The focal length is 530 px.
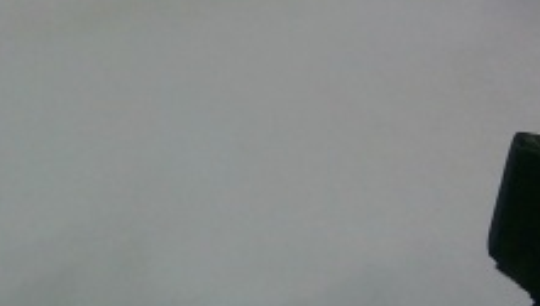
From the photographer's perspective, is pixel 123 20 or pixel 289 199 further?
pixel 123 20

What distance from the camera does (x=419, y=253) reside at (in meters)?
0.20

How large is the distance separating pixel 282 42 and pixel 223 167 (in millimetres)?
109

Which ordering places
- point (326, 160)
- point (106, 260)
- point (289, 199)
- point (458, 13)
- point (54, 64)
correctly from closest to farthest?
point (106, 260), point (289, 199), point (326, 160), point (54, 64), point (458, 13)

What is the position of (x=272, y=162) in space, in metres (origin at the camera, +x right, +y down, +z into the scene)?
(0.000, 0.004, 0.227)

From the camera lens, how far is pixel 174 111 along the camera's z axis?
0.794 feet

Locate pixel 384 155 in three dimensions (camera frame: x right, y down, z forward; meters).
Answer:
(0.048, 0.001, 0.242)

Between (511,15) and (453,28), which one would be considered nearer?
(453,28)

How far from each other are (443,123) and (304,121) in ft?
0.22

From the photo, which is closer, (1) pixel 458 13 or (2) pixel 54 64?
(2) pixel 54 64

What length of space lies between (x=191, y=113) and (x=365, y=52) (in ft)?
0.37

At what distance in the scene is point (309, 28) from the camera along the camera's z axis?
0.32 meters

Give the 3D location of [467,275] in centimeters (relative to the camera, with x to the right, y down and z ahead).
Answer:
(6.8, 4.2, 20.1)

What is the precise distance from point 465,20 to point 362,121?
138 mm

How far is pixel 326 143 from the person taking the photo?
24.2 centimetres

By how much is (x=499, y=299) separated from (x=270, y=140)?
0.10 m

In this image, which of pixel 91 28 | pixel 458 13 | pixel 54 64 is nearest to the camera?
pixel 54 64

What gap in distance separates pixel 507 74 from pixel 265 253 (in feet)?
0.62

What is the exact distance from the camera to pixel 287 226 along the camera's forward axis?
0.665 ft

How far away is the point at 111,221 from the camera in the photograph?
19.0 cm

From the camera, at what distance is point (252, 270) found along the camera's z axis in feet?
0.61

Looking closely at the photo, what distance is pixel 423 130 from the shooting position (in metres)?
0.26

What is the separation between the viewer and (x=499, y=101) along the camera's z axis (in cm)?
28.7
